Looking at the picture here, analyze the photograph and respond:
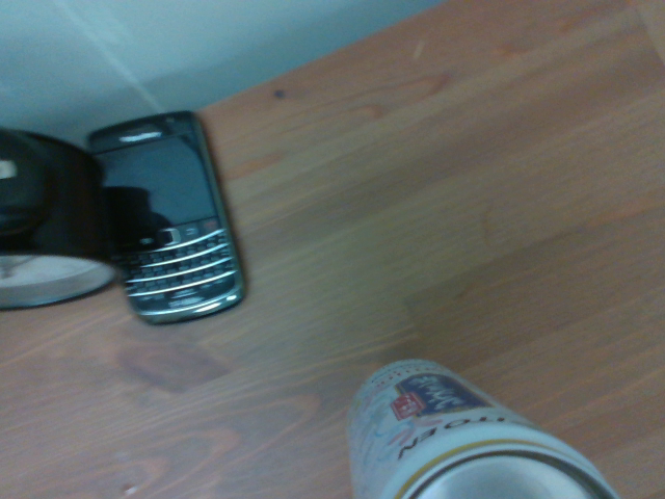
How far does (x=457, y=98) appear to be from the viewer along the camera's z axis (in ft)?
1.069

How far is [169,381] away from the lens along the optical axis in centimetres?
32.3

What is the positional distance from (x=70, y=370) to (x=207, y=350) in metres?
0.072

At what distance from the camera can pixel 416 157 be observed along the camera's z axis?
1.065ft

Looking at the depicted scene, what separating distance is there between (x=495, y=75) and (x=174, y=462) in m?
0.256

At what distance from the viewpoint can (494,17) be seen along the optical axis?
0.329 m

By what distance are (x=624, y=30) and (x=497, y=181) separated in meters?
0.101

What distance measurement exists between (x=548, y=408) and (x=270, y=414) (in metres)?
0.136

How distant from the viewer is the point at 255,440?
319 mm

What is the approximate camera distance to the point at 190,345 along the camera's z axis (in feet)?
1.064

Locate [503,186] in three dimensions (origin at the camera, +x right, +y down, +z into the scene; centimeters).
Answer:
(8.6, -2.9, 32.1)

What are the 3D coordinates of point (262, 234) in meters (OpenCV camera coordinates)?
(-0.037, -0.005, 0.327)

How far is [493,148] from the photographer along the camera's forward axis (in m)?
0.323

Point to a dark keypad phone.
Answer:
(178,234)

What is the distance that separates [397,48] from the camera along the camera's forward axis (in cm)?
32.9
